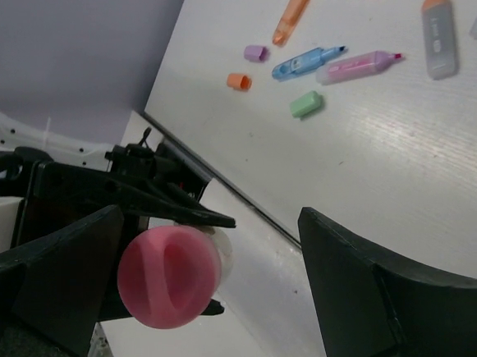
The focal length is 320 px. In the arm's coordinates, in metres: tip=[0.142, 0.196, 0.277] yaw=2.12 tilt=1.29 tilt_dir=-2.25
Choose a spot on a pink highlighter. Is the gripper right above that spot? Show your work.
Pink highlighter: at (169, 270)
Where the gripper would land: (420, 237)
Offset right in the picture: about 0.001 m
Offset up in the picture: about -0.025 m
Picture right, in the arm's axes = (cos(yaw), sin(yaw)) = (cos(2.12), sin(2.12)) = (-0.522, 0.853)
Picture up, in the arm's axes = (-sin(yaw), cos(yaw)) = (-0.853, -0.522)
Move = offset right * picture right + offset up * picture up = 0.001 * (-0.522, 0.853) + (-0.025) * (-0.853, -0.522) = (0.021, 0.014) m
Target = tip + move = (0.142, 0.196) + (0.021, 0.014) = (0.163, 0.210) m
Distance to move = sqrt(0.021^2 + 0.014^2) = 0.025 m
Lined up (within 0.02 m)? 0.025 >= 0.02, so no
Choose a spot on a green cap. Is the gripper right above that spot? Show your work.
Green cap: at (309, 102)
Where the gripper would land: (420, 237)
Offset right in the picture: about -0.098 m
Offset up in the picture: about 0.175 m
Picture right, in the arm's axes = (cos(yaw), sin(yaw)) = (cos(2.12), sin(2.12)) = (-0.522, 0.853)
Picture up, in the arm's axes = (-sin(yaw), cos(yaw)) = (-0.853, -0.522)
Move = offset right * picture right + offset up * picture up = -0.098 * (-0.522, 0.853) + 0.175 * (-0.853, -0.522) = (-0.098, -0.175) m
Target = tip + move = (0.142, 0.196) + (-0.098, -0.175) = (0.044, 0.021) m
Distance to move = sqrt((-0.098)^2 + (-0.175)^2) = 0.201 m
Lined up (within 0.02 m)? 0.201 >= 0.02, so no
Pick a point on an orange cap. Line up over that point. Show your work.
Orange cap: at (239, 81)
Where the gripper would land: (420, 237)
Offset right in the picture: about -0.224 m
Offset up in the picture: about 0.259 m
Picture right, in the arm's axes = (cos(yaw), sin(yaw)) = (cos(2.12), sin(2.12)) = (-0.522, 0.853)
Picture up, in the arm's axes = (-sin(yaw), cos(yaw)) = (-0.853, -0.522)
Move = offset right * picture right + offset up * picture up = -0.224 * (-0.522, 0.853) + 0.259 * (-0.853, -0.522) = (-0.104, -0.326) m
Target = tip + move = (0.142, 0.196) + (-0.104, -0.326) = (0.038, -0.130) m
Distance to move = sqrt((-0.104)^2 + (-0.326)^2) = 0.342 m
Lined up before the move (within 0.02 m)? 0.342 >= 0.02, so no
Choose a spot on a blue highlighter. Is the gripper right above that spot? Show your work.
Blue highlighter: at (305, 63)
Where the gripper would land: (420, 237)
Offset right in the picture: about -0.102 m
Offset up in the picture: about 0.235 m
Picture right, in the arm's axes = (cos(yaw), sin(yaw)) = (cos(2.12), sin(2.12)) = (-0.522, 0.853)
Picture up, in the arm's axes = (-sin(yaw), cos(yaw)) = (-0.853, -0.522)
Move = offset right * picture right + offset up * picture up = -0.102 * (-0.522, 0.853) + 0.235 * (-0.853, -0.522) = (-0.147, -0.210) m
Target = tip + move = (0.142, 0.196) + (-0.147, -0.210) = (-0.005, -0.014) m
Distance to move = sqrt((-0.147)^2 + (-0.210)^2) = 0.256 m
Lined up (within 0.02 m)? 0.256 >= 0.02, so no
